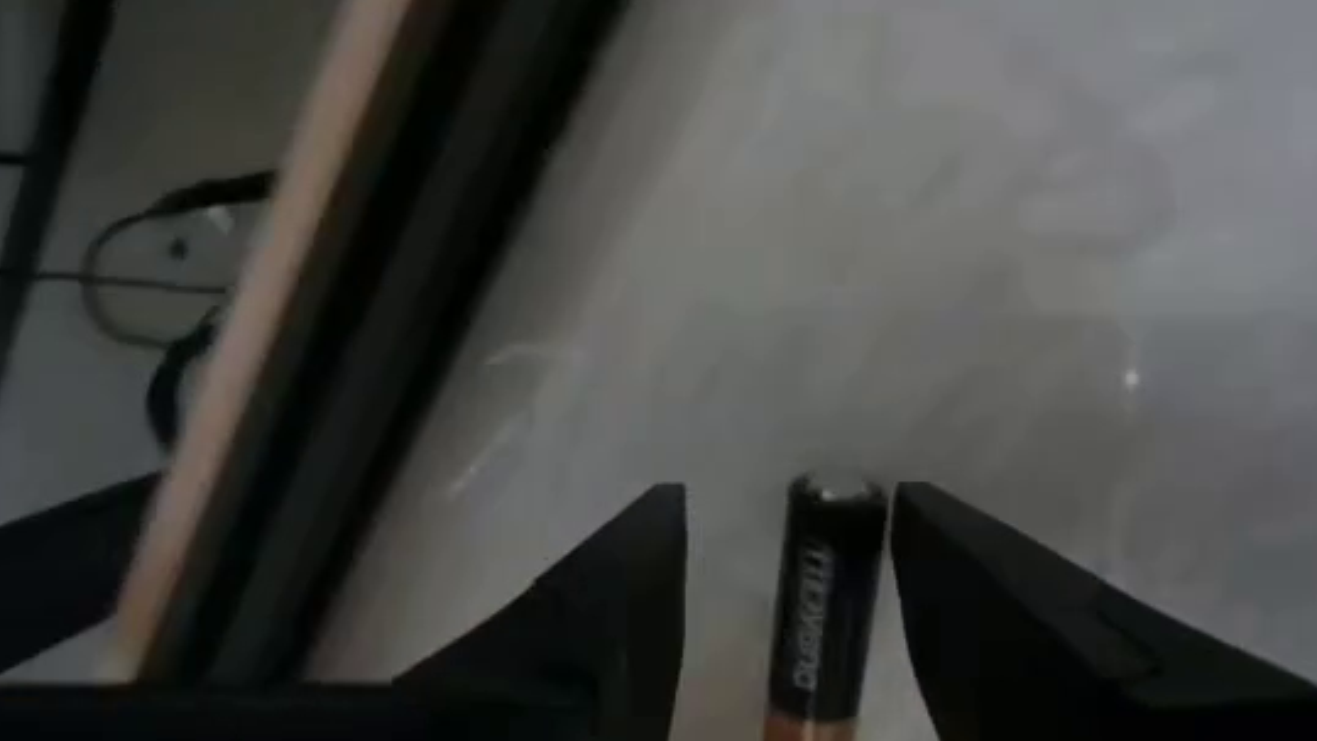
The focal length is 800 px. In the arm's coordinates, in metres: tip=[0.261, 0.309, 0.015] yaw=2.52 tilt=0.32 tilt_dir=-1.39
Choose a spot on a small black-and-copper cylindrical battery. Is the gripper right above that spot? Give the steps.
Small black-and-copper cylindrical battery: pixel (833, 544)
Going straight down, the gripper lands at: (783, 519)
Gap right in the picture ≈ 0.007 m
Gap up in the picture ≈ -0.001 m
Picture right, in the arm's axes = (cos(yaw), sin(yaw)) = (cos(2.52), sin(2.52)) = (-0.813, 0.582)
Picture up, in the arm's axes = (-sin(yaw), cos(yaw)) = (-0.582, -0.813)
Move = gap right × picture right + gap up × picture up = 0.007 × (-0.813, 0.582) + (-0.001) × (-0.582, -0.813) = (-0.005, 0.005) m
New position = tip + move = (0.261, 0.309) + (-0.005, 0.005) = (0.256, 0.314) m
Distance to move = √((-0.005)² + 0.005²) = 0.007 m
Lined up (within 0.02 m)? 0.007 < 0.02, so yes
